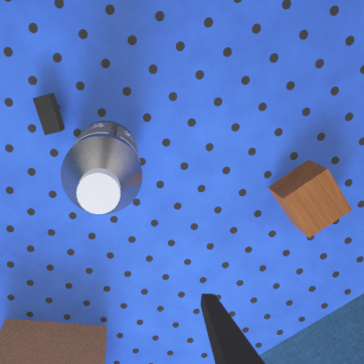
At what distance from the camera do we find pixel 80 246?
0.386 metres

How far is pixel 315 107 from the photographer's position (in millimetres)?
386

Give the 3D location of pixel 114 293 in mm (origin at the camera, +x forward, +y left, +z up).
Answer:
(412, 86, -139)

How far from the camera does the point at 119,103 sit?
0.348 m

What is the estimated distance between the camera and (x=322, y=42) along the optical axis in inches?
14.48

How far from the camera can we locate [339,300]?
0.469 m

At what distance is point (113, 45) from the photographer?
0.332 m

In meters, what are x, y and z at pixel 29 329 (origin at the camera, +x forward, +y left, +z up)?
(0.388, 0.188, -0.181)

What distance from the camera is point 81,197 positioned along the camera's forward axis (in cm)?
22.7

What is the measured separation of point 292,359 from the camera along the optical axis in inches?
58.26

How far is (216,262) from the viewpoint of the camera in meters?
0.423

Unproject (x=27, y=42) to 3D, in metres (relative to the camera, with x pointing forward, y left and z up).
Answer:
(0.316, 0.149, 0.133)
